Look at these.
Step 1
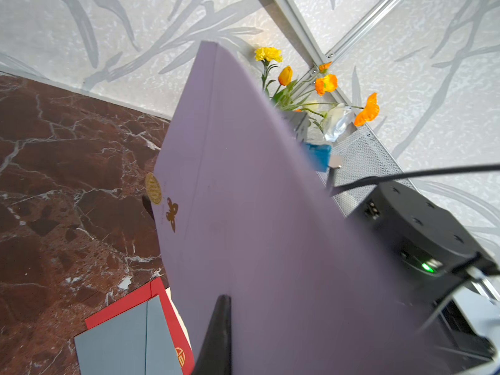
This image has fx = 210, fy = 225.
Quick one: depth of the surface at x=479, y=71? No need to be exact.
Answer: 59 cm
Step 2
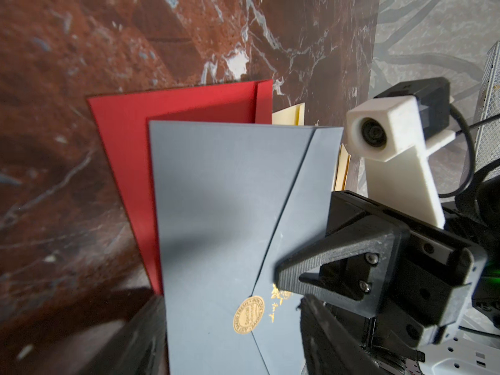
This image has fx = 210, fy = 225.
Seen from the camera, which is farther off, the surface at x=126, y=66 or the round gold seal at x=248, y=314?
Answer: the round gold seal at x=248, y=314
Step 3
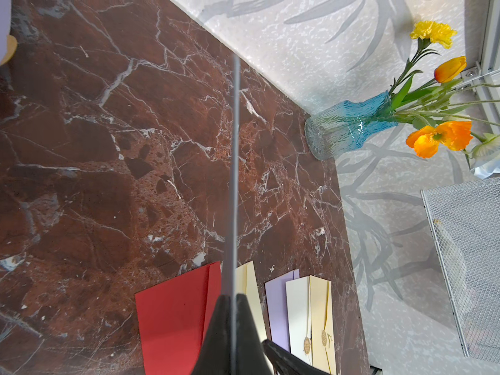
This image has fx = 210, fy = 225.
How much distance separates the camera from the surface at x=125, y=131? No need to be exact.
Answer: 23 cm
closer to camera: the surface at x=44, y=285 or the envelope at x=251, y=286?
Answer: the surface at x=44, y=285
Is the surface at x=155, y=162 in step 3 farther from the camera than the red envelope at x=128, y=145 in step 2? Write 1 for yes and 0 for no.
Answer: 1
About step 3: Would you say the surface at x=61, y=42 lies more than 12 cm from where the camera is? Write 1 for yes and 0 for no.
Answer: 1
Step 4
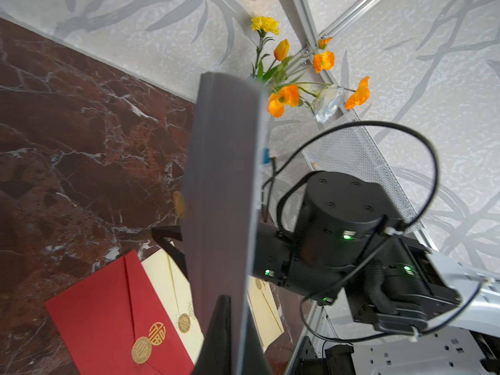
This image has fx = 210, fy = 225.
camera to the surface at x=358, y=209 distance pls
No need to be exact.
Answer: 16 cm
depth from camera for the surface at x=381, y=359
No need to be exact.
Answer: 40 cm
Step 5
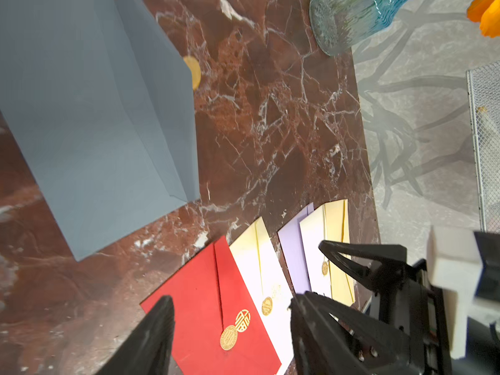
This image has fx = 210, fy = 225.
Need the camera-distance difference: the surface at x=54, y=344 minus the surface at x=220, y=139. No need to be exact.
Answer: -12 cm
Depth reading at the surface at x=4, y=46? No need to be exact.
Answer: 14 cm
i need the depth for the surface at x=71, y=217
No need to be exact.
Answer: 16 cm
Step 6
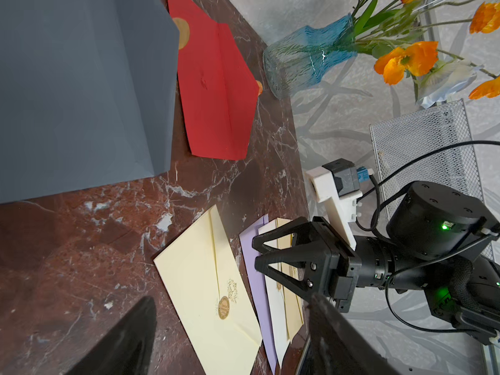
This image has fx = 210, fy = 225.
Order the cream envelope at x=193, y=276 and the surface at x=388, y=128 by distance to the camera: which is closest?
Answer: the cream envelope at x=193, y=276
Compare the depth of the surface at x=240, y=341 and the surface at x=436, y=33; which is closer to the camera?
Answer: the surface at x=240, y=341
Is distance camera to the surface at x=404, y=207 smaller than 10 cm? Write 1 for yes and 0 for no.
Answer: 0
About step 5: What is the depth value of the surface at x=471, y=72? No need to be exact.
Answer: 44 cm
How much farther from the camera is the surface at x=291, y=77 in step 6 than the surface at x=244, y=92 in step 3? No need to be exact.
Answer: 11 cm
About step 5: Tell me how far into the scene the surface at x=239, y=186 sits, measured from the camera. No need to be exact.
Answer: 29 cm
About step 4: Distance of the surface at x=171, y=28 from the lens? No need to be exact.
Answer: 48 cm
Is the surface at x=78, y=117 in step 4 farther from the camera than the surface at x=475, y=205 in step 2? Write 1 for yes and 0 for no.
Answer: 1
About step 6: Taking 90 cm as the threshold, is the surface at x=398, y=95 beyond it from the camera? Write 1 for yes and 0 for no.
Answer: 0
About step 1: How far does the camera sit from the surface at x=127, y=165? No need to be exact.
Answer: 41 cm
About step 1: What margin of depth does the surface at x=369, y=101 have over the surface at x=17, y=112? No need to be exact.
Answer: 19 cm
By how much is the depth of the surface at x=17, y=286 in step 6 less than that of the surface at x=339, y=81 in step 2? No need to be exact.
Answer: 21 cm
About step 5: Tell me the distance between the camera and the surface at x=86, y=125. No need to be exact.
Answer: 17 cm
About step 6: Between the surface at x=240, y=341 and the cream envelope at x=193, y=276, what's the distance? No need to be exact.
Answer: 13 cm
